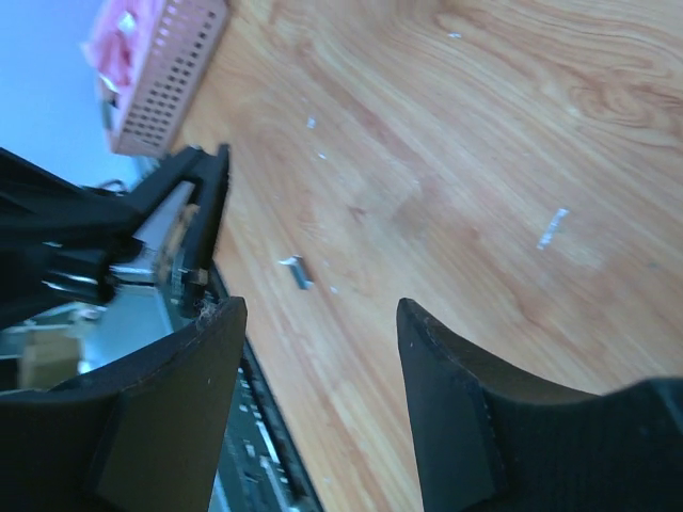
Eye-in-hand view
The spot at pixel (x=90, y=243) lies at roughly 7 in from the camera.
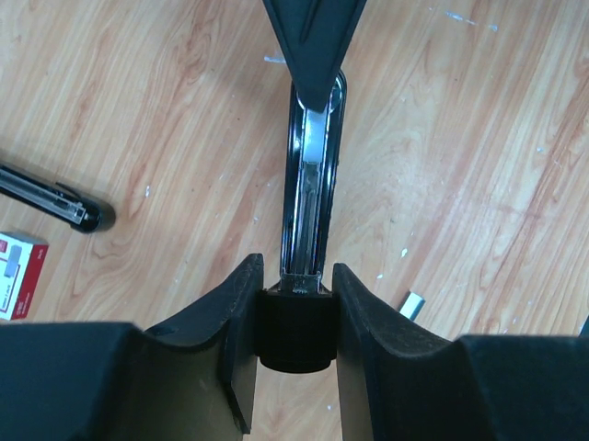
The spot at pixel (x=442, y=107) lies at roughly 11 in from the camera.
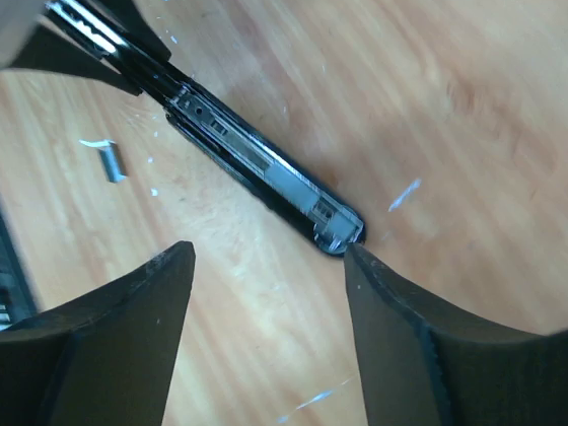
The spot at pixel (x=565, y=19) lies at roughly 10 in from the camera.
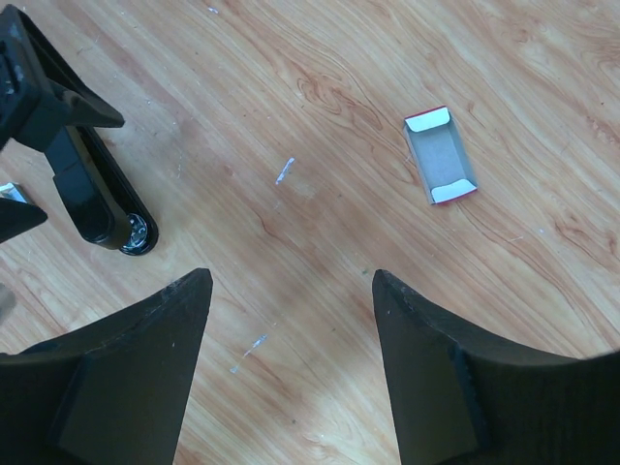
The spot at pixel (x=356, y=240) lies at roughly 12 in from the camera.
